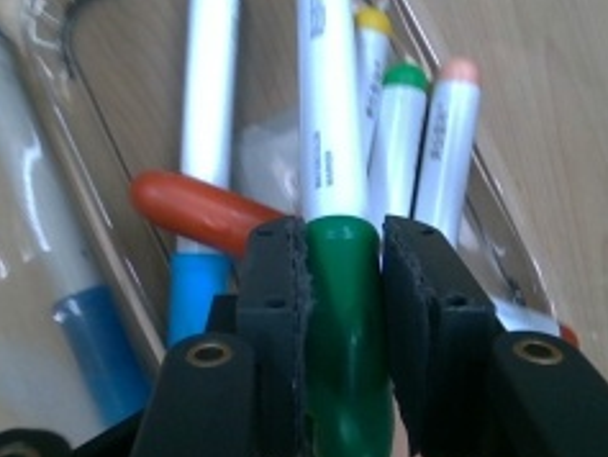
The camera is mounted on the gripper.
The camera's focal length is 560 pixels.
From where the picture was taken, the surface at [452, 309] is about 3 inches away.
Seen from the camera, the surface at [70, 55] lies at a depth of 7 inches.
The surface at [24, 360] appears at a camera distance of 7 inches.
